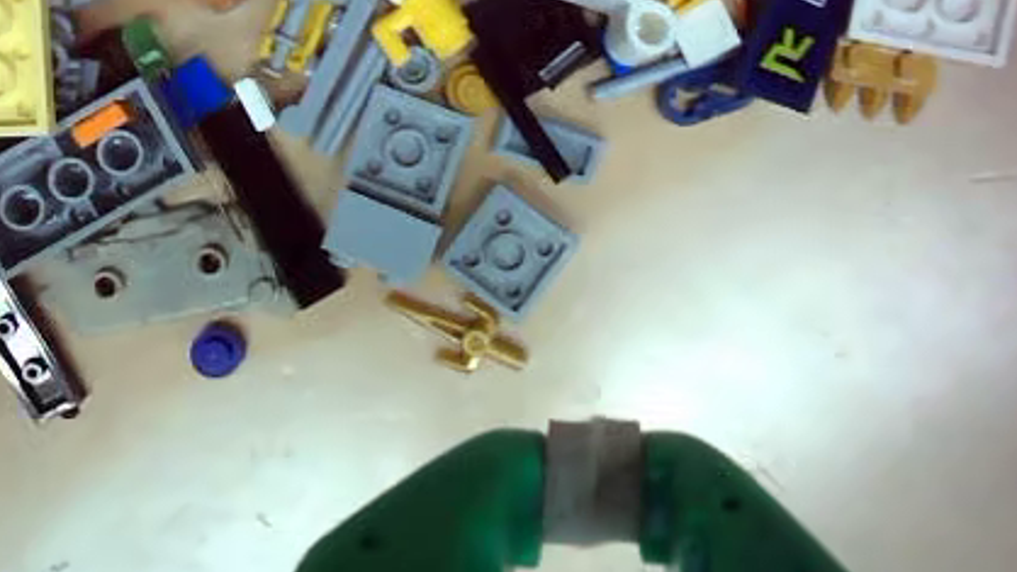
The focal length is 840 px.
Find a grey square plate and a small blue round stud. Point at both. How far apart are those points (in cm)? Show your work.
Grey square plate: at (512, 247), depth ≈ 14.0 cm
Small blue round stud: at (220, 346), depth ≈ 13.6 cm
Difference in the image plane ≈ 5.0 cm
Depth difference = 14.0 - 13.6 = 0.4 cm
Total distance = √(difference in the image plane² + depth difference²) = √(5.0² + 0.4²) = 5.0 cm
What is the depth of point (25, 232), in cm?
12.3
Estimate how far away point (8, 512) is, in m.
0.139
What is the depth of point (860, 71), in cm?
13.9
